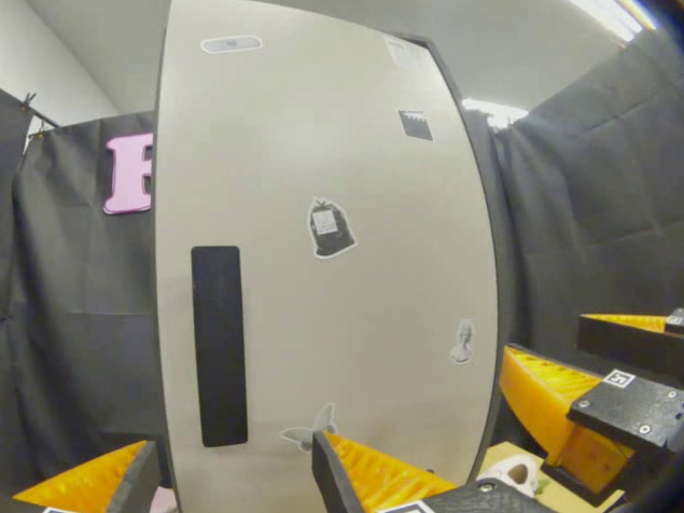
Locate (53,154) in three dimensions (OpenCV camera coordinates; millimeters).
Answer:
(-1018, -453, 882)

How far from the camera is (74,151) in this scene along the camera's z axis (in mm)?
921

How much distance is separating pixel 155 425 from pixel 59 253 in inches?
26.37

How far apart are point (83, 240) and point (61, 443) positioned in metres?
0.75

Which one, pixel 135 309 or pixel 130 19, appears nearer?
pixel 135 309

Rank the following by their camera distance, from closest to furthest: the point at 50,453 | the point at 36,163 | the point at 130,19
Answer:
the point at 50,453, the point at 36,163, the point at 130,19

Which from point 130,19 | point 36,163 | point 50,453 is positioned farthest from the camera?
point 130,19

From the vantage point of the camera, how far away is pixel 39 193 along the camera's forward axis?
81.4 cm

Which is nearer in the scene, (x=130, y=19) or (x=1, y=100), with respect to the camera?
(x=1, y=100)

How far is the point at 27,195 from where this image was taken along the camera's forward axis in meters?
0.79

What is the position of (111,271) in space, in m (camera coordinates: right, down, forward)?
(-0.669, 0.049, 0.844)

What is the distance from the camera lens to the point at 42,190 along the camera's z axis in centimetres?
82.3

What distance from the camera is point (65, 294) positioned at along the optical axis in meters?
0.76

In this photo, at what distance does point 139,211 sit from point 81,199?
0.731 feet

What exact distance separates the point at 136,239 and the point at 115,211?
14.1 cm

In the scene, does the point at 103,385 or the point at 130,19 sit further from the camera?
the point at 130,19

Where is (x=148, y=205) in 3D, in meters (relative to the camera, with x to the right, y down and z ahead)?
(-0.601, -0.191, 0.949)

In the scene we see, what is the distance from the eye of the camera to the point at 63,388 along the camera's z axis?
26.63 inches

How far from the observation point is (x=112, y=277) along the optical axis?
2.753 feet

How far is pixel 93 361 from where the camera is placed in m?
0.74

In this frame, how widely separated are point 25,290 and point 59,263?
15.9 cm

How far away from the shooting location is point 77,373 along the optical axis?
70.7 centimetres

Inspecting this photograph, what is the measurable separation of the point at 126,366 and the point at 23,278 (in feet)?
1.58
